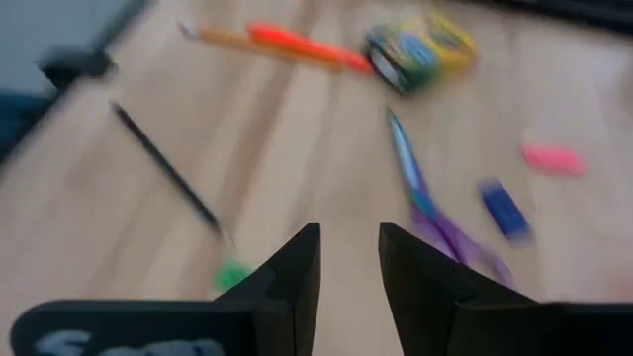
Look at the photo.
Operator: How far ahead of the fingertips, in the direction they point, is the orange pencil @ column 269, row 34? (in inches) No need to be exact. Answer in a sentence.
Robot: The axial distance from the jaws to the orange pencil @ column 269, row 34 is 11 inches.
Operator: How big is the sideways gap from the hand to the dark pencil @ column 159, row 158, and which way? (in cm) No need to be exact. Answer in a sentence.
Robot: Lining my fingers up with the dark pencil @ column 159, row 158 takes a sideways move of 14 centimetres to the left.
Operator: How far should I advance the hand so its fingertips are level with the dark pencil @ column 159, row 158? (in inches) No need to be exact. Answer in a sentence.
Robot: Moving straight along its axis, the tool tip reaches the level of the dark pencil @ column 159, row 158 after 6 inches.
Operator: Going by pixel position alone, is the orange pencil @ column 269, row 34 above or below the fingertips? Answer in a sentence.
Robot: In the image, the orange pencil @ column 269, row 34 is above the fingertips.
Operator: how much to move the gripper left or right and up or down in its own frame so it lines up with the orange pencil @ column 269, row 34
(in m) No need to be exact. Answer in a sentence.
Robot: To center the orange pencil @ column 269, row 34 on the tool axis, the gripper moves 0.06 metres to the left and 0.08 metres up.
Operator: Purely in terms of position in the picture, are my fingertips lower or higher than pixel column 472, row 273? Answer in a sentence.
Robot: The fingertips are higher in the picture.
